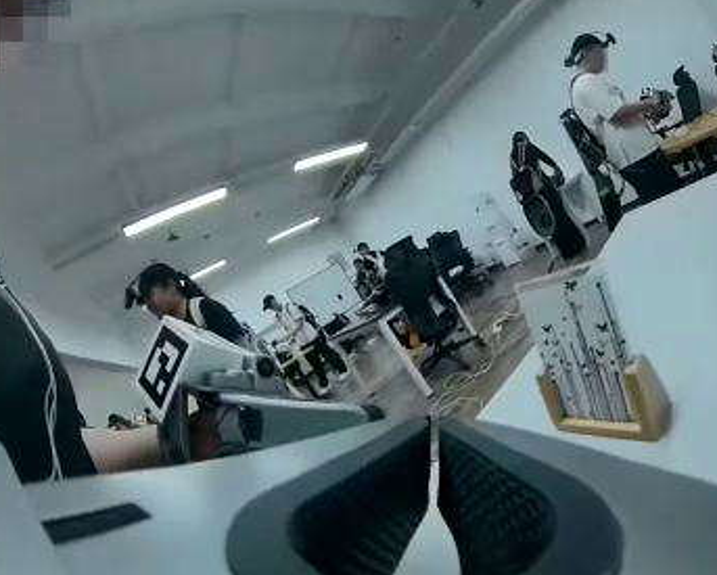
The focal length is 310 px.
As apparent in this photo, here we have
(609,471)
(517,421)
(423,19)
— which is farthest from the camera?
(423,19)

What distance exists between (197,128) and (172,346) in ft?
14.470

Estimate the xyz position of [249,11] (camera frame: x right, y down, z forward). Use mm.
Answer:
(-1185, -2566, 2429)

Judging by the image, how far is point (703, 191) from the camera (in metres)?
0.416

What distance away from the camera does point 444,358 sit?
3.031m

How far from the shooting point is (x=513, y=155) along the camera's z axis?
121.93 inches

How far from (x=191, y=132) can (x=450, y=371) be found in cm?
409.3

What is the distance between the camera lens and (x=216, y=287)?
6258 millimetres

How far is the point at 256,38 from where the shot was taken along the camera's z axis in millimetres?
2864

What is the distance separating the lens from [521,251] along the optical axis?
4625mm

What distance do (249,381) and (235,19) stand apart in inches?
145.56

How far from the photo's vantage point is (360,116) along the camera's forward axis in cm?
515.4

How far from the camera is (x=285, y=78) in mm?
3635

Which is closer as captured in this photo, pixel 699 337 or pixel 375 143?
pixel 699 337

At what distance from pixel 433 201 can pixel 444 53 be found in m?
2.648

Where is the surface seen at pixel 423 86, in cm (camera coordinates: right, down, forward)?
(84.3, -297.9, 408.7)

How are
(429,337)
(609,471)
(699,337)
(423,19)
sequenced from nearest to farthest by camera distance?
(609,471), (699,337), (429,337), (423,19)

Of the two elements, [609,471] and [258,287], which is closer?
[609,471]

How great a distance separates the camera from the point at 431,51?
356.2cm

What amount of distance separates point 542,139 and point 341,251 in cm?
442.1

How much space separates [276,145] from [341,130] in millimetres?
1215

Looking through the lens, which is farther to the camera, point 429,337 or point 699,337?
point 429,337

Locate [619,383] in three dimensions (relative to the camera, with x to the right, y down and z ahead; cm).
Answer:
(21.2, 8.6, 20.1)
